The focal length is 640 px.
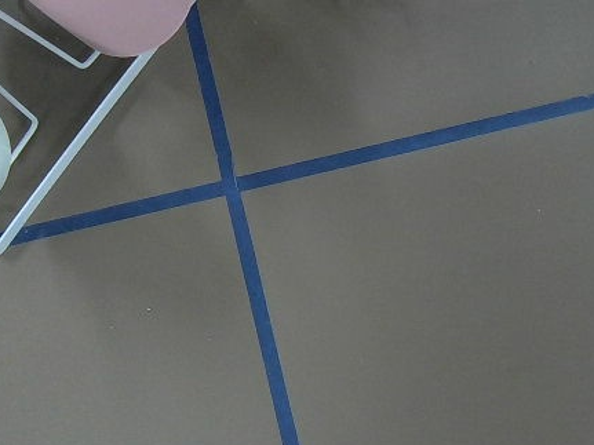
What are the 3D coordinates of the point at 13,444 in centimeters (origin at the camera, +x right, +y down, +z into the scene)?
(-17.4, 13.6, 39.0)

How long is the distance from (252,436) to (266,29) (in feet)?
0.838

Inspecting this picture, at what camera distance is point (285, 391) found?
39.5cm

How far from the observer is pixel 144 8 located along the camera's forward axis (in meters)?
0.315

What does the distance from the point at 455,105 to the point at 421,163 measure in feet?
0.142

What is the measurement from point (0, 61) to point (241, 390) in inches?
10.17

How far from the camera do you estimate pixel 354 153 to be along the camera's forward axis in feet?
1.331

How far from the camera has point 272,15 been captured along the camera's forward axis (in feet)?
1.351

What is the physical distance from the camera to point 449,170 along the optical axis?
405 millimetres

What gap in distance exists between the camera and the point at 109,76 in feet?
1.335

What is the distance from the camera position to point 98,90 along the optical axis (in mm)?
406

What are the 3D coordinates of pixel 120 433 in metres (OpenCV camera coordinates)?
(-0.108, 0.129, 0.392)

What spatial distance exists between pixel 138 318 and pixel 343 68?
204 mm

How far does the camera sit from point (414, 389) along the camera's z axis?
1.298 ft

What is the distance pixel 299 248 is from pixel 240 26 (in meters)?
0.147

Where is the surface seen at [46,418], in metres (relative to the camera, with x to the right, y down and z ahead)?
(-0.154, 0.120, 0.392)

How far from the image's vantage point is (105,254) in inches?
15.73

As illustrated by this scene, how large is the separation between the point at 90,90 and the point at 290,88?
12.7 centimetres
